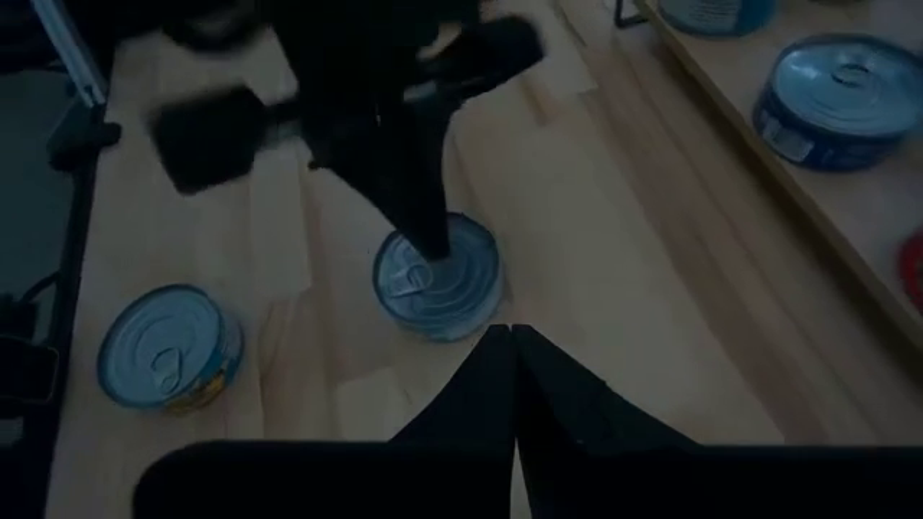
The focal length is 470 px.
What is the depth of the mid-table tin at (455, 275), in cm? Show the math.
Physical span: about 8.4 cm
Edge pixels: (379, 301), (500, 260)
Span in pixels = sqrt((500 - 379)^2 + (301 - 260)^2) = 128 px
Depth = focal length * physical span / span in pixels = 470 * 8.4 / 128 = 30.8 cm
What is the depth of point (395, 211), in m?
0.238
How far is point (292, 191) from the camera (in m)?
0.405
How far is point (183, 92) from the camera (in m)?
0.493
